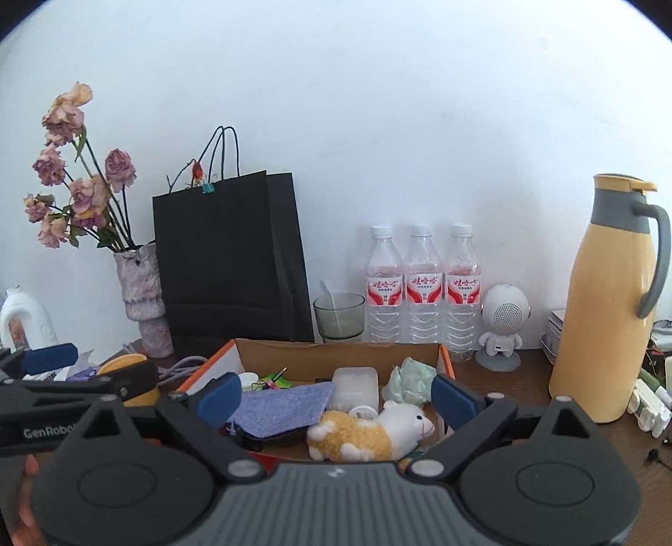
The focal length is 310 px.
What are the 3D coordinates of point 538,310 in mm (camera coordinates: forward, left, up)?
(492, -372, -13)

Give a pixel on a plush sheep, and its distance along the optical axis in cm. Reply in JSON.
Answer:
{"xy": [368, 433], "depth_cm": 29.0}

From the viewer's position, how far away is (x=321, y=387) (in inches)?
15.41

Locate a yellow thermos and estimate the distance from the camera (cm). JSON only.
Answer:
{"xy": [605, 302], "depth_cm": 26.9}

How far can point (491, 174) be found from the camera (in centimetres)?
43.8

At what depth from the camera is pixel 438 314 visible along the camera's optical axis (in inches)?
19.15

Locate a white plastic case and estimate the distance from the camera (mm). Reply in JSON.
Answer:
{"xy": [355, 386], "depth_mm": 396}

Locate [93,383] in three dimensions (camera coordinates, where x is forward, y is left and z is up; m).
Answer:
(0.117, 0.123, -0.041)

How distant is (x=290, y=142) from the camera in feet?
1.613

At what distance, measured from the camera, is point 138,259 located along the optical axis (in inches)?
20.22

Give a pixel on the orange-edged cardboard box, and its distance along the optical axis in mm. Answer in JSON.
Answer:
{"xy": [445, 361], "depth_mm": 384}

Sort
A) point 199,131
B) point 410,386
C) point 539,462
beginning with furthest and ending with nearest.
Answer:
point 199,131 → point 410,386 → point 539,462

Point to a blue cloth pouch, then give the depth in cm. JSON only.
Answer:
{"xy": [282, 403], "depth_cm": 37.2}

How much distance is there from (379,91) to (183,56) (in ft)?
1.467

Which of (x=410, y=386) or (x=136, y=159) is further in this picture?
(x=136, y=159)

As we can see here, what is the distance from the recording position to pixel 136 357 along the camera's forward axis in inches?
17.53

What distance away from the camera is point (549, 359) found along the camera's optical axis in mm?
460

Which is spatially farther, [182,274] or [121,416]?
[182,274]

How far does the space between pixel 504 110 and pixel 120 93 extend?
864 mm

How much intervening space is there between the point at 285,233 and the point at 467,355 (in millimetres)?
365

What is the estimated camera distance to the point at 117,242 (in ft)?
1.678

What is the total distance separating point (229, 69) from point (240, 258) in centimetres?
39.4

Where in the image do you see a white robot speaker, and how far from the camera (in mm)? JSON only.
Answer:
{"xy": [501, 323], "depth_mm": 446}
